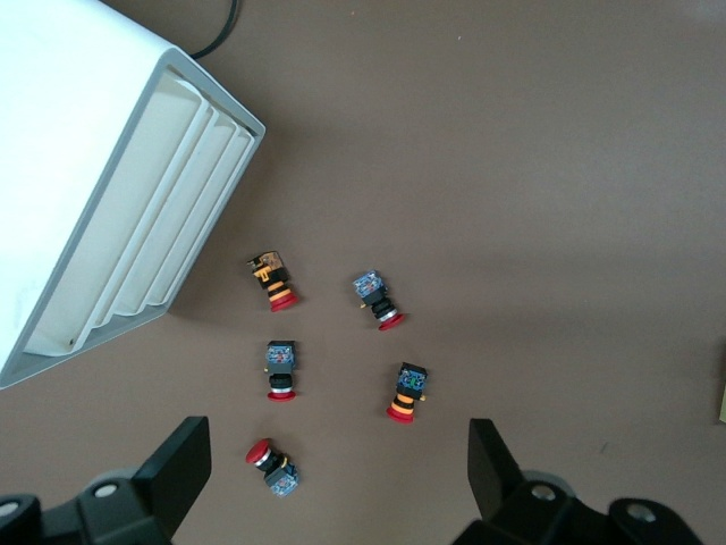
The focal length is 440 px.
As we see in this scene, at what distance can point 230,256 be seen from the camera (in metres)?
0.59

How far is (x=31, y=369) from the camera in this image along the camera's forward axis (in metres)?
0.35

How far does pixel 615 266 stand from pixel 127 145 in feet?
1.95

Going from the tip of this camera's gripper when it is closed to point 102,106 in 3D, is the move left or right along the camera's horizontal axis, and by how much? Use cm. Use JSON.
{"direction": "left", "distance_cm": 16.5}

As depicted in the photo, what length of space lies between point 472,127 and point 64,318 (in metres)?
0.50

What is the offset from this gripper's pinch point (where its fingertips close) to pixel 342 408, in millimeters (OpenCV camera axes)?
(-24, 123, 458)

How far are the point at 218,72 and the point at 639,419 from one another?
0.75m

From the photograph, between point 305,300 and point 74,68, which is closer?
point 74,68

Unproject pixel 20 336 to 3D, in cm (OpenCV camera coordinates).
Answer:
(-24.9, 4.3, 31.4)

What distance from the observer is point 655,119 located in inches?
22.68

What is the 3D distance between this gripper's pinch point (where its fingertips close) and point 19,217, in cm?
28.5

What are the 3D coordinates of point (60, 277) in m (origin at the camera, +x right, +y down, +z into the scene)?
(-0.222, 0.000, 0.316)

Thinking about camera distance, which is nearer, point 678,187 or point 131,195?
point 131,195

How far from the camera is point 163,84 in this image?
31.4cm

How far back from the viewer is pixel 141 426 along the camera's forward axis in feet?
2.05

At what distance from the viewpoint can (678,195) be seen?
1.931 feet

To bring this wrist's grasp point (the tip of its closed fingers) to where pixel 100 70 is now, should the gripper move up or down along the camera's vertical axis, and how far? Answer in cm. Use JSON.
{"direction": "up", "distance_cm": 19.8}

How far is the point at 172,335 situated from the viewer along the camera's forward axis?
1.998 feet

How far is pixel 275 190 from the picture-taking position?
58.5 centimetres

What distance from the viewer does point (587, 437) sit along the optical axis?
630mm

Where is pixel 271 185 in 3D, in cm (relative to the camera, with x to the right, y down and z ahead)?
(-12.6, -12.2, 58.4)

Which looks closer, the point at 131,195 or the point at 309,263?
the point at 131,195

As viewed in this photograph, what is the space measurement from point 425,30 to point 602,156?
28.6cm

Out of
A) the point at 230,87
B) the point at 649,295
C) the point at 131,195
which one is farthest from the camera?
the point at 649,295

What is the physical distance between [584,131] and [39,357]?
2.139 ft

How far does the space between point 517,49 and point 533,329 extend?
0.37m

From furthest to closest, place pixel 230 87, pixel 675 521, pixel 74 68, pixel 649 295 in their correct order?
pixel 649 295 → pixel 230 87 → pixel 74 68 → pixel 675 521
